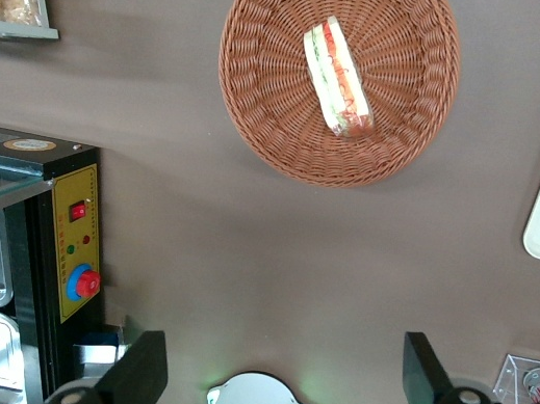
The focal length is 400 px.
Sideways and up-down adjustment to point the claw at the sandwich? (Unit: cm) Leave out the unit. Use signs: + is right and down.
3.5, -15.0
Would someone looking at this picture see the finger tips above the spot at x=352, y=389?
yes
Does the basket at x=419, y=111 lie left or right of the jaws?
right
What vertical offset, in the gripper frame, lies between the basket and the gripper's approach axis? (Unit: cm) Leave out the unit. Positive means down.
-11.7
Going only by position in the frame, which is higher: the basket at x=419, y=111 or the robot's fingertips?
the basket at x=419, y=111
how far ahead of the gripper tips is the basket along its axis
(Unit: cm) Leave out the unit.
38.3
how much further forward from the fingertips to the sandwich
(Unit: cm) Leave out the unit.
31.7
